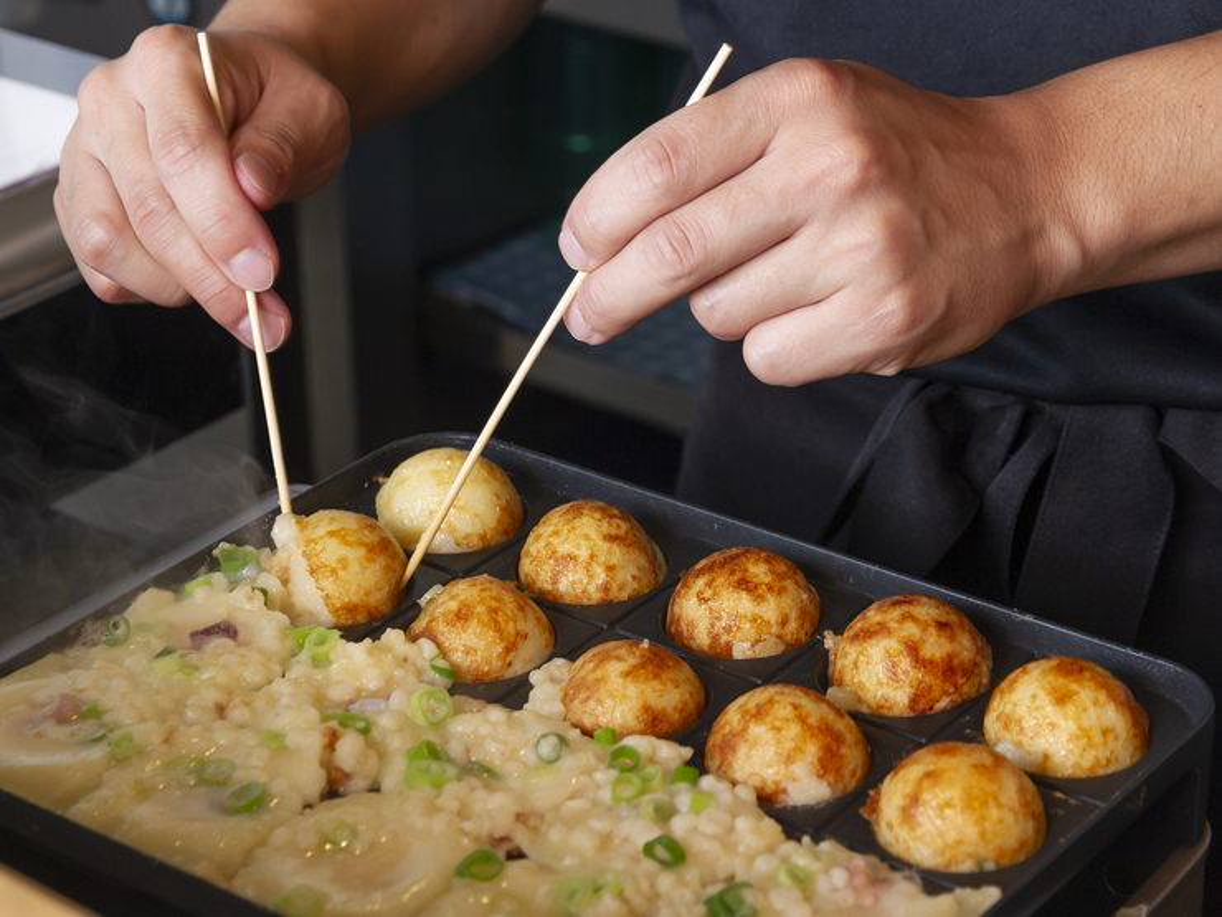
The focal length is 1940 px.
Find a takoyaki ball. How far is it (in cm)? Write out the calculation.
Location: (956, 810)
Edge pixels: (867, 802), (1044, 817)
Apparent size = sqrt((1044 - 867)**2 + (817 - 802)**2) = 178 px
Physical size ~ 4.1 cm
Depth = focal length * physical size / apparent size = 1940 * 4.1 / 178 = 44.7 cm
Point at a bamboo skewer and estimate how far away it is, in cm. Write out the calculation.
Location: (527, 367)
Edge pixels: (403, 585), (725, 45)
Apparent size = sqrt((725 - 403)**2 + (585 - 45)**2) = 629 px
Physical size ~ 16.5 cm
Depth = focal length * physical size / apparent size = 1940 * 16.5 / 629 = 50.9 cm
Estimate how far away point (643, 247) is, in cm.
47.0
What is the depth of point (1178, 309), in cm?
57.5
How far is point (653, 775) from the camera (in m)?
0.465
